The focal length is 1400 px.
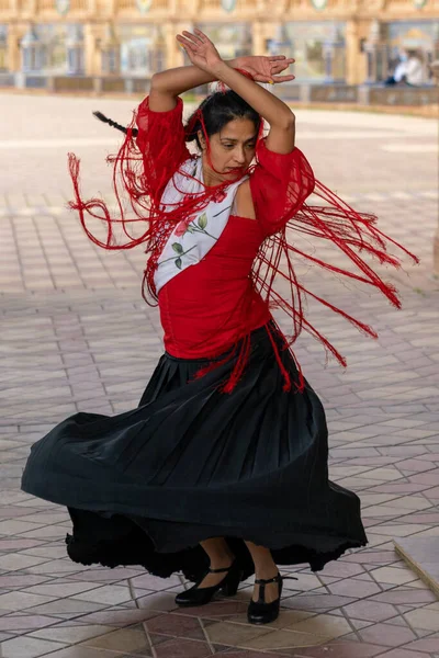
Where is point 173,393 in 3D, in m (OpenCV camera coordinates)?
(-0.11, 0.16, 3.52)

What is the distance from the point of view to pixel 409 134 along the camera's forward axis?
25.2 meters

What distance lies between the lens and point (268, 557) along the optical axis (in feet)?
12.0

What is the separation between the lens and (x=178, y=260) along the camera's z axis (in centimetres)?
354

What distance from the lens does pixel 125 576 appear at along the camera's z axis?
4.09 meters

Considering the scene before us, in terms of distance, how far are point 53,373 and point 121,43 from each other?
1844 inches

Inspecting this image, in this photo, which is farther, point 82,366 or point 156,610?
point 82,366

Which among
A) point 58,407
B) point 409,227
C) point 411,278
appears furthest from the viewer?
point 409,227

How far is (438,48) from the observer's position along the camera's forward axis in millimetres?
42438

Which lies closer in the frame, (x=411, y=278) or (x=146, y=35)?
(x=411, y=278)

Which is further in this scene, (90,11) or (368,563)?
(90,11)

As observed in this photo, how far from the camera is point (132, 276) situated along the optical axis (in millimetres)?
9945

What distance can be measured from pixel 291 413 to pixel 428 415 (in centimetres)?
266

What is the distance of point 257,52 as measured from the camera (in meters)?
49.0

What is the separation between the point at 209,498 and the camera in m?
3.34

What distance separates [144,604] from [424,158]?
16.3 m

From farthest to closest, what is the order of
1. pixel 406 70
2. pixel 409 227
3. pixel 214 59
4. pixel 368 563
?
pixel 406 70, pixel 409 227, pixel 368 563, pixel 214 59

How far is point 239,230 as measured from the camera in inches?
137

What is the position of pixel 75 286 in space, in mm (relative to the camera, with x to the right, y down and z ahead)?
(-979, -287, 9492)

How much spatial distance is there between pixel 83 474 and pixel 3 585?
0.80m

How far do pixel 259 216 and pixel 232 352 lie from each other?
14.1 inches

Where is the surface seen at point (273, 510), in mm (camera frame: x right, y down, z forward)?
(131, 437, 3367)

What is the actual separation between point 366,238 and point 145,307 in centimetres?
249
